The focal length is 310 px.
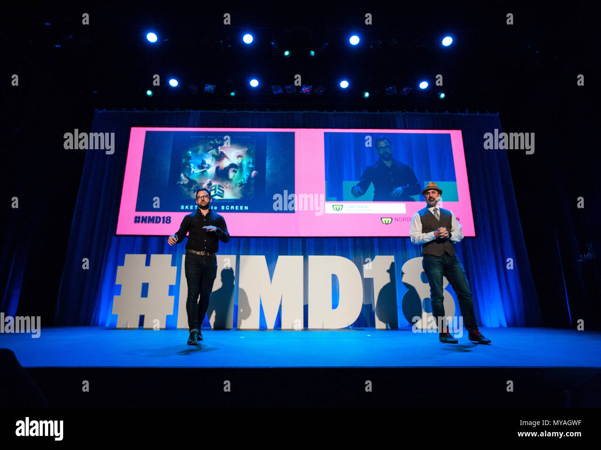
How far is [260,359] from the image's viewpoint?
7.39 feet

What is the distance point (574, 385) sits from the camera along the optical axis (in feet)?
6.55

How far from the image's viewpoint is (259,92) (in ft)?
18.9

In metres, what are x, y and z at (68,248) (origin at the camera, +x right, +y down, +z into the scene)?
(-4.08, 0.41, 5.43)

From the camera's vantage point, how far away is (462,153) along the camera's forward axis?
5716 mm

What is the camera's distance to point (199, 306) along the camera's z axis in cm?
313

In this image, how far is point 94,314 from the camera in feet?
17.0

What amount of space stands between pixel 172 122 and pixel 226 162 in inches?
60.9

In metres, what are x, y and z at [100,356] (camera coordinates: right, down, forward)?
(-1.53, 1.01, 2.37)

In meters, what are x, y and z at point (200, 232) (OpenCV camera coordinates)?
(-1.03, 0.08, 3.17)

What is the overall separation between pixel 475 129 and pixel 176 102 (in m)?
5.87

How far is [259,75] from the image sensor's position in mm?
5375

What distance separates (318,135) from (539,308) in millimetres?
4946

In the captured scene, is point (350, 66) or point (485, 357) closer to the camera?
point (485, 357)

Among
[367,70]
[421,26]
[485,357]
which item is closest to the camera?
[485,357]

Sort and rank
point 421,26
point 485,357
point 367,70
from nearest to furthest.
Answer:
point 485,357, point 421,26, point 367,70

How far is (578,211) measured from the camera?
4854mm

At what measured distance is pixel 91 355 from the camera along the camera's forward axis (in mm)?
2428

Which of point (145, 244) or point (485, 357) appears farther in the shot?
point (145, 244)

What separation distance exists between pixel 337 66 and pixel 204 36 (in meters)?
2.15

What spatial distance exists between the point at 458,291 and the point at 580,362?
1052 mm

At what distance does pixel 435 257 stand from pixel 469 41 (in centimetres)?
372

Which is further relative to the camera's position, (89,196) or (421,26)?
(89,196)
